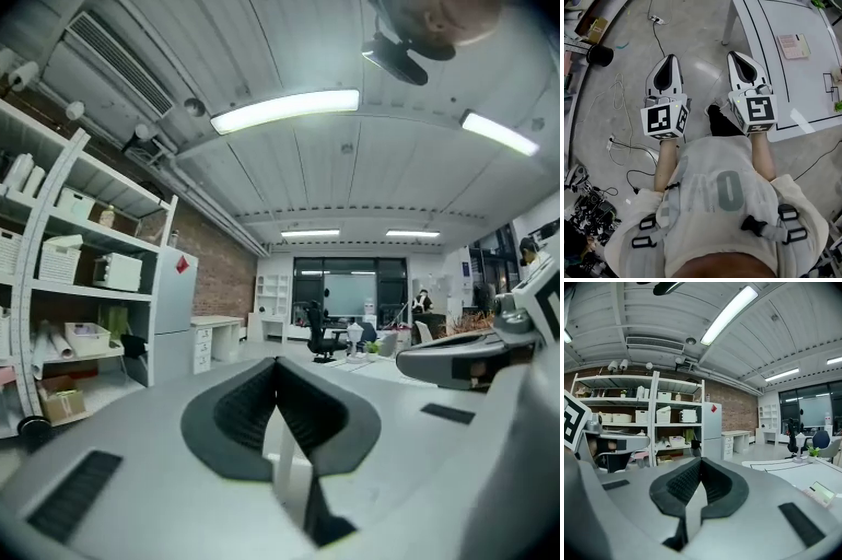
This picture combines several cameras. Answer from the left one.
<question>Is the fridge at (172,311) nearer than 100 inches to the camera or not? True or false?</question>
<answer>true</answer>
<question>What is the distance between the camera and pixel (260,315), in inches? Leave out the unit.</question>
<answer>163</answer>
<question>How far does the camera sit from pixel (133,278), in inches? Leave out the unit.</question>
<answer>39</answer>
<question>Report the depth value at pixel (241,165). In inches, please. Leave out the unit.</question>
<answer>76</answer>
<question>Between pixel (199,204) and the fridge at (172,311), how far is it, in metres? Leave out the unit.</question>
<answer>1.62</answer>
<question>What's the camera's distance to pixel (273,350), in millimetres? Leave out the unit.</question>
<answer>3334</answer>
